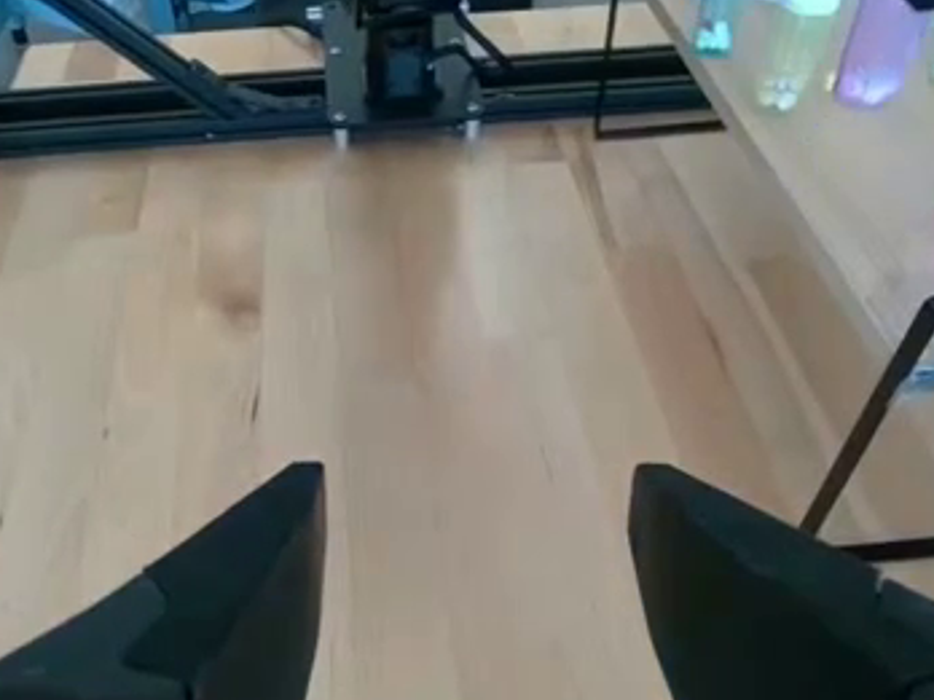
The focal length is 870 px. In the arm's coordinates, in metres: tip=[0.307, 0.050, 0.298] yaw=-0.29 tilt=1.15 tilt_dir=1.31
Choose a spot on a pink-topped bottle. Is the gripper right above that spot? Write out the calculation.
Pink-topped bottle: at (887, 30)
Going straight down, the gripper lands: below the picture
Offset right in the picture ≈ 0.172 m
Offset up in the picture ≈ 0.249 m
Picture right, in the arm's axes = (cos(yaw), sin(yaw)) = (cos(-0.29), sin(-0.29)) = (0.958, -0.286)
Picture up, in the arm's axes = (-sin(yaw), cos(yaw)) = (0.286, 0.958)
Move = offset right × picture right + offset up × picture up = 0.172 × (0.958, -0.286) + 0.249 × (0.286, 0.958) = (0.236, 0.189) m
New position = tip + move = (0.307, 0.050) + (0.236, 0.189) = (0.543, 0.239) m
Distance to move = √(0.236² + 0.189²) = 0.302 m
Lined up (within 0.02 m)? 0.302 ≥ 0.02, so no
